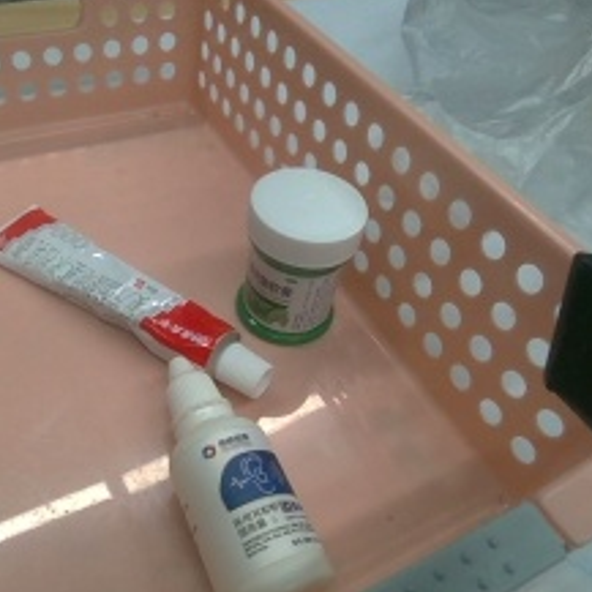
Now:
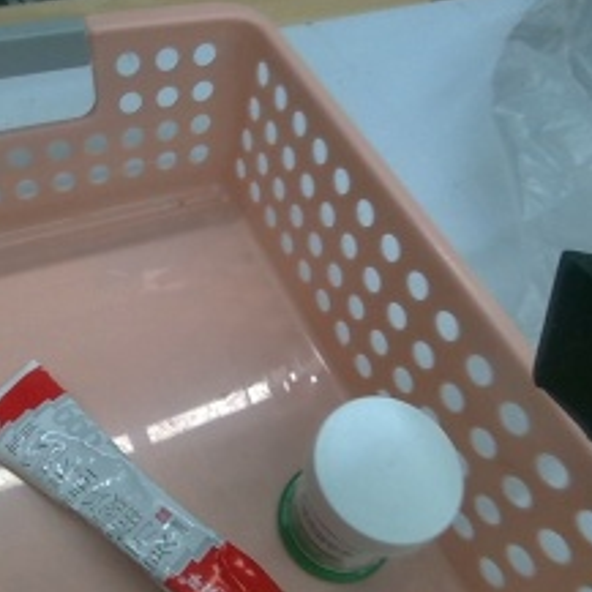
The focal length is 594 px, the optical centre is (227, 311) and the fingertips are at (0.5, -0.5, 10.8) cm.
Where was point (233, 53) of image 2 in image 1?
out of view
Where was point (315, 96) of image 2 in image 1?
out of view
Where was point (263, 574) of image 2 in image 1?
[218, 318]
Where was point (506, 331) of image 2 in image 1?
[388, 94]
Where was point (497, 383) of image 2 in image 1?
[388, 138]
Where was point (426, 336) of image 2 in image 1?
[340, 133]
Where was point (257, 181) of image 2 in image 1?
[214, 81]
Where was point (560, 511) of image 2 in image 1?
[439, 217]
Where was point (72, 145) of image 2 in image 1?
[64, 53]
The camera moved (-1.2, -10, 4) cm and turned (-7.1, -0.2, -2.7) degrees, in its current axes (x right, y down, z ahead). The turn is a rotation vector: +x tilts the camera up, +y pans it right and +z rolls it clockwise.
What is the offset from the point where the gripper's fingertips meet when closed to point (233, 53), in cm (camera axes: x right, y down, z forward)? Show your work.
Same point in image 1: out of view, so can't triangulate
Depth by eye ~ 22.5 cm
Right of the camera = (x - centre x) * depth / focal length = (233 - 227) * 22.5 / 594 = 0.2 cm
Down from the camera = (y - centre y) * depth / focal length = (53 - 311) * 22.5 / 594 = -9.8 cm
From the fingertips = (right, down, depth) - fingertips = (0.2, -9.8, 22.5) - (0.5, -0.5, 10.8) = (-0.3, -9.3, 11.7) cm
Between the fingers? no
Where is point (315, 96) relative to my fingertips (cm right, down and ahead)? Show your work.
Same point in image 1: out of view, so can't triangulate
Depth by eye ~ 19.6 cm
Right of the camera = (x - centre x) * depth / focal length = (315 - 227) * 19.6 / 594 = 2.9 cm
Down from the camera = (y - centre y) * depth / focal length = (96 - 311) * 19.6 / 594 = -7.1 cm
From the fingertips = (right, down, depth) - fingertips = (2.9, -7.1, 19.6) - (0.5, -0.5, 10.8) = (2.4, -6.6, 8.8) cm
Between the fingers? no
